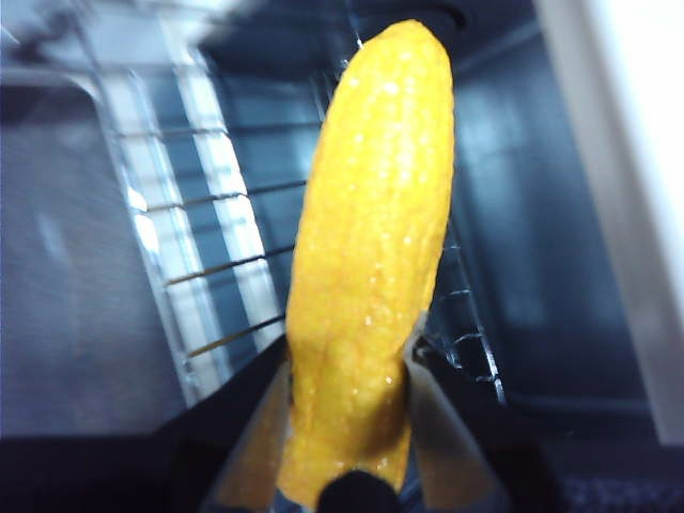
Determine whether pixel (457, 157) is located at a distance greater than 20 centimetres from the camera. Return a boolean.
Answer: true
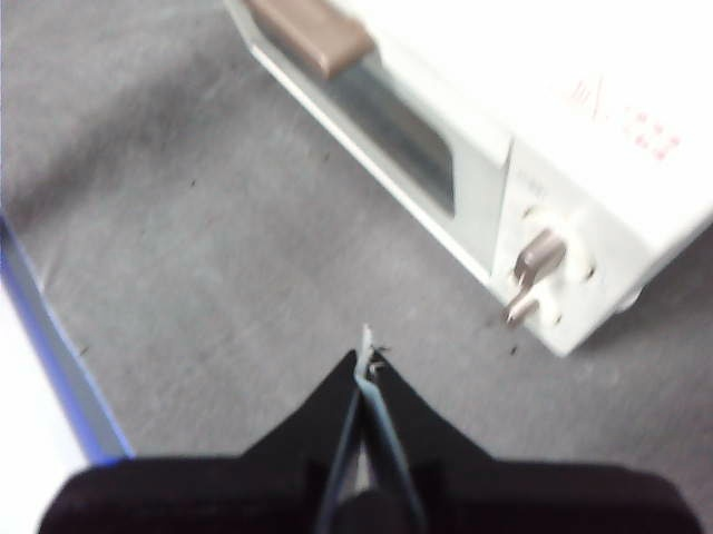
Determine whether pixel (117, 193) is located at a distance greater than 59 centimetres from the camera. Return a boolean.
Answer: false
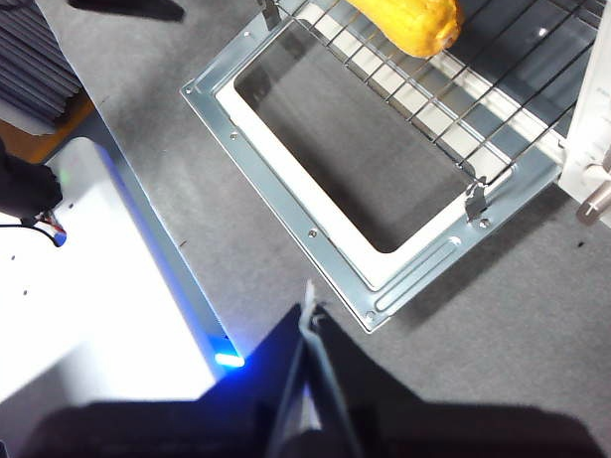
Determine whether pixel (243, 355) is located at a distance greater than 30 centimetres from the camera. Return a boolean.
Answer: true
